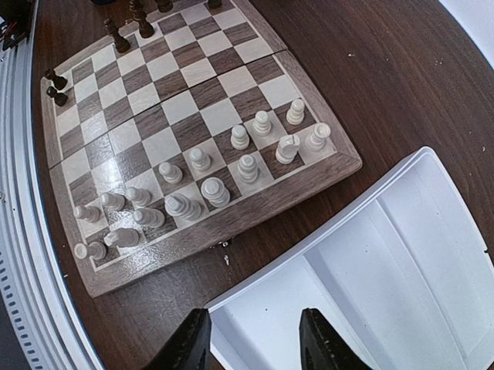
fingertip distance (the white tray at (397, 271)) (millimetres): 198
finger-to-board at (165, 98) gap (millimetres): 218
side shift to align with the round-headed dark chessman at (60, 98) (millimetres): left: 219
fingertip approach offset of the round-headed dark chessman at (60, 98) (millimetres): 188
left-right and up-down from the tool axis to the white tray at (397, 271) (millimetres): right: 144 / down: 84
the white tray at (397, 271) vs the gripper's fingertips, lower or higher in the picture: higher
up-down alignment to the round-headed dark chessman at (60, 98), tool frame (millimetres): up: 82
